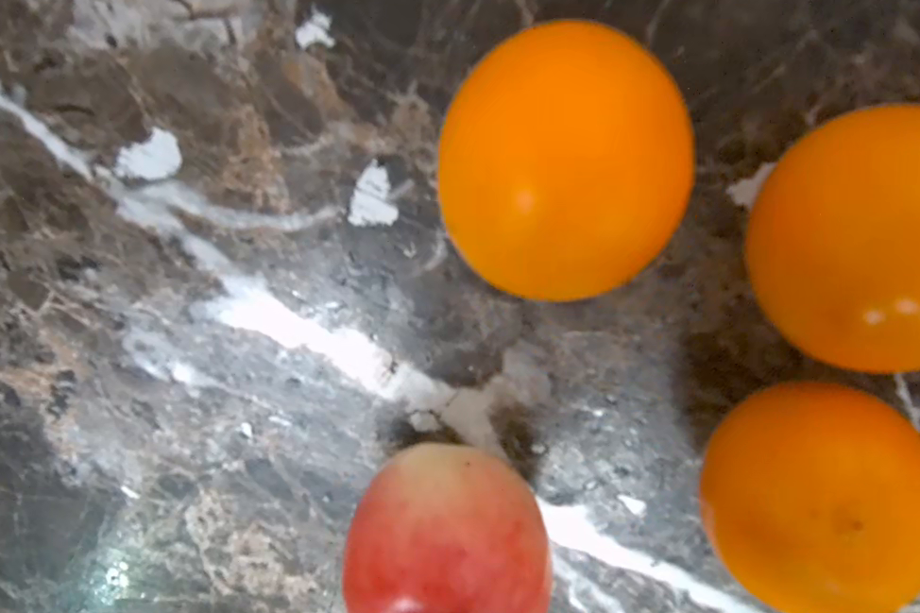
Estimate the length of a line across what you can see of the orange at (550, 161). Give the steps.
Real size ~ 3.0 cm
Edges: (439, 161), (693, 161)
Apparent size = 693 - 439 = 254 px
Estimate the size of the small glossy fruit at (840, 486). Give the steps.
Real size ~ 3.1 cm
Edges: (743, 584), (906, 421)
Apparent size = sqrt((906 - 743)**2 + (584 - 421)**2) = 231 px
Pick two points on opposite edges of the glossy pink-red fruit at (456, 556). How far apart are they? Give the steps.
Real size ~ 3.2 cm
Edges: (345, 551), (549, 561)
Apparent size = sqrt((549 - 345)**2 + (561 - 551)**2) = 204 px
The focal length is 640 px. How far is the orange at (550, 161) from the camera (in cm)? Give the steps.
Depth = focal length * real size / apparent size = 640 * 3.0 / 254 = 7.6 cm
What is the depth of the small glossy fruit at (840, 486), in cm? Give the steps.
Depth = focal length * real size / apparent size = 640 * 3.1 / 231 = 8.6 cm
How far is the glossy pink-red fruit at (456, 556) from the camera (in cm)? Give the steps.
Depth = focal length * real size / apparent size = 640 * 3.2 / 204 = 10.0 cm
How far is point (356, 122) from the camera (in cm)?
10.3
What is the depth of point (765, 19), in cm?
9.1
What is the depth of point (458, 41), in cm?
9.7
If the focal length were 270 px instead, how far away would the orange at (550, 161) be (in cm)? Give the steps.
Depth = focal length * real size / apparent size = 270 * 3.0 / 254 = 3.2 cm
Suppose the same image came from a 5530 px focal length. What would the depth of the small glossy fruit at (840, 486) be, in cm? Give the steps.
Depth = focal length * real size / apparent size = 5530 * 3.1 / 231 = 74.2 cm
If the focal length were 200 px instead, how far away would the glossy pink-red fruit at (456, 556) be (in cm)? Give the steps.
Depth = focal length * real size / apparent size = 200 * 3.2 / 204 = 3.1 cm
